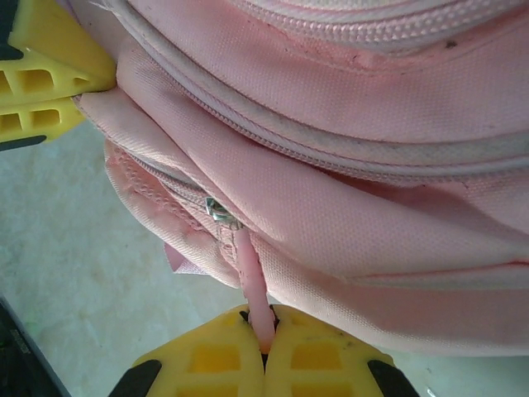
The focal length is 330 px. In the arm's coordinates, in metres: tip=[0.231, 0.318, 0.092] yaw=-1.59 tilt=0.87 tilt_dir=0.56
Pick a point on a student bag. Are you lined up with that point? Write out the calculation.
Student bag: pixel (347, 165)
Where the gripper would land, going straight down: (358, 307)
Error right in the image ≈ 0.026 m, after correcting for the viewing angle (in raw pixels, the point is left of the landing spot)
Error up in the image ≈ 0.044 m
Image right, in the arm's axes = (cos(yaw), sin(yaw)) = (cos(-1.59), sin(-1.59)) = (-0.019, -1.000)
Image up, in the arm's axes = (-sin(yaw), cos(yaw)) = (1.000, -0.019)
Move = error right × image right + error up × image up = 0.026 × (-0.019, -1.000) + 0.044 × (1.000, -0.019) = (0.044, -0.027) m
New position = tip + move = (0.231, 0.318) + (0.044, -0.027) = (0.275, 0.291) m
Length of the move = √(0.044² + (-0.027)²) = 0.052 m
Lined up (within 0.02 m)? 0.052 ≥ 0.02, so no
